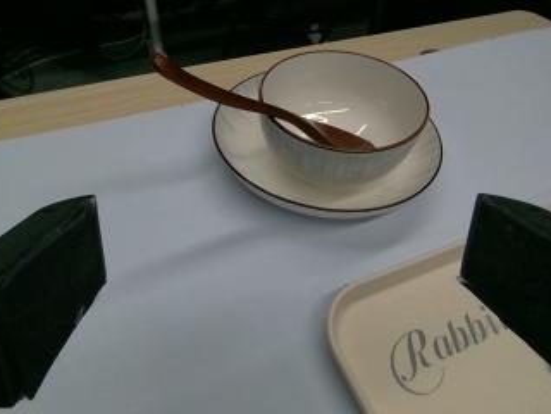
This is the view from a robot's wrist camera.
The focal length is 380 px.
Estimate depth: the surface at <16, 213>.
25.5 centimetres

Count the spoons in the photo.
One spoon

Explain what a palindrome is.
A palindrome is a word or phrase that reads the same forwards and backwards, such as "level".

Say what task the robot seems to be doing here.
Handling or arranging tableware

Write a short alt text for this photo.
A brown spoon rests in a brown-rimmed bowl on a matching plate, with a beige tray nearby.

